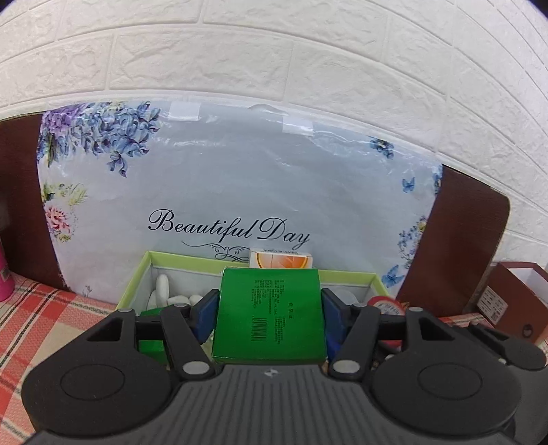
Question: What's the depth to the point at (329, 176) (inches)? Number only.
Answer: 9.6

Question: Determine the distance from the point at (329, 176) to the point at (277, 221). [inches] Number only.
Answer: 2.8

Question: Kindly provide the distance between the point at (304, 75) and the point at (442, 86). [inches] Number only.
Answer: 7.1

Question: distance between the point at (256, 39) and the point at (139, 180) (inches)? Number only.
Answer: 7.2

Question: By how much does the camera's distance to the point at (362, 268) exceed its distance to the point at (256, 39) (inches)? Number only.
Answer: 3.9

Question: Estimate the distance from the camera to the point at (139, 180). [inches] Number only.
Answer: 8.9

